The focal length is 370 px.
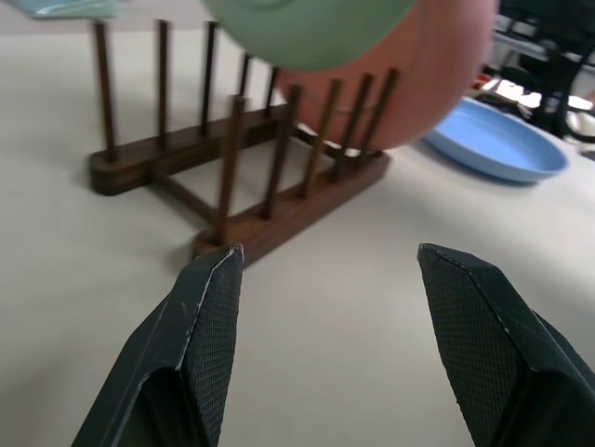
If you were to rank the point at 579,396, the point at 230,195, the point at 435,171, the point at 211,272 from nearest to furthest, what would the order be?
the point at 579,396, the point at 211,272, the point at 230,195, the point at 435,171

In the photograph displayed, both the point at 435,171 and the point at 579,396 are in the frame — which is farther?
the point at 435,171

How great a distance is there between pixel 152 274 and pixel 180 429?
0.141 metres

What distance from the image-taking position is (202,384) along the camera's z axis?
6.6cm

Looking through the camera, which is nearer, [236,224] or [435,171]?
[236,224]

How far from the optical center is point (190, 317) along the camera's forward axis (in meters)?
0.067

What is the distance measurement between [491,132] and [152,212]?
474 mm

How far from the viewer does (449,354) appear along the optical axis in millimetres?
86

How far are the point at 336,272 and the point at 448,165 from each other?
0.239m

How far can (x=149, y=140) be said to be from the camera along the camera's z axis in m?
0.257

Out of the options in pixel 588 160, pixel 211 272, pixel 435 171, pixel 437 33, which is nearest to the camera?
pixel 211 272

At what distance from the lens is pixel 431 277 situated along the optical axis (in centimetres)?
9.8

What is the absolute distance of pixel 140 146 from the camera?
0.248m

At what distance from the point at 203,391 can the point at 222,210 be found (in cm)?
12.0

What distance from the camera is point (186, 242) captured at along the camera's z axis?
0.710 feet

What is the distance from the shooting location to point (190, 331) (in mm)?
64

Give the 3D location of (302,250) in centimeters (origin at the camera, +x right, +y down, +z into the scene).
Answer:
(0.3, 1.6, 23.7)

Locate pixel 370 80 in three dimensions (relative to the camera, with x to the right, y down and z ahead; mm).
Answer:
(47, -94, 238)

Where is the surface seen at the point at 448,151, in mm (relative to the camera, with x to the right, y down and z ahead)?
(165, -81, 400)

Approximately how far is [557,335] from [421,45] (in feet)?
0.746

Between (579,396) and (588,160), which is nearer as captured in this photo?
(579,396)

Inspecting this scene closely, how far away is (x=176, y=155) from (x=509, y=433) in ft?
0.798

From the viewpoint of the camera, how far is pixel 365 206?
0.294 meters
